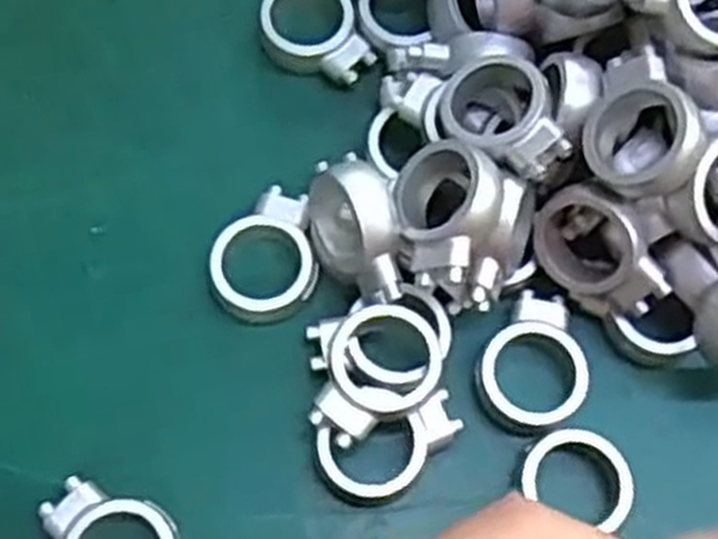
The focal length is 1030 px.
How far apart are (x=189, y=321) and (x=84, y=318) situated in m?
0.03

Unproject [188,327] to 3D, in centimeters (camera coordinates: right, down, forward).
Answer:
(-4.2, 1.4, 25.7)

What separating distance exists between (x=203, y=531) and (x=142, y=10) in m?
0.14

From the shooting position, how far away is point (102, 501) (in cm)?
23.7

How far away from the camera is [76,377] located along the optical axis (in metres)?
0.25

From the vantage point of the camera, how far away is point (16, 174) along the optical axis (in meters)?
0.27

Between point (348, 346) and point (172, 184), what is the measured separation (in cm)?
6.5

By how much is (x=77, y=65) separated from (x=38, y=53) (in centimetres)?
1.2

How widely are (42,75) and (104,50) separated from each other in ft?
0.06

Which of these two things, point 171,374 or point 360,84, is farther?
point 360,84

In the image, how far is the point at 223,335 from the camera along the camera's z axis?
25.7 centimetres

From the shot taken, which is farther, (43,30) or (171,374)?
(43,30)

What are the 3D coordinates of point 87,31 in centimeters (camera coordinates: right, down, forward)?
(-7.6, -6.6, 28.7)

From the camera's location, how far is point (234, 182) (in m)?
0.27

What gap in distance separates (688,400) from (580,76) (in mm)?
85

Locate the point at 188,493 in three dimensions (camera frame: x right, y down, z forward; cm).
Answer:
(-4.1, 5.3, 24.8)

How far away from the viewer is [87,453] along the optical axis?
245mm

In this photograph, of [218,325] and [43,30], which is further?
[43,30]

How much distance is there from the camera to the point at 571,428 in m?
0.25

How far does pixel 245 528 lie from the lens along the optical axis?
24.8 cm

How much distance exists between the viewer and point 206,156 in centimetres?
27.3
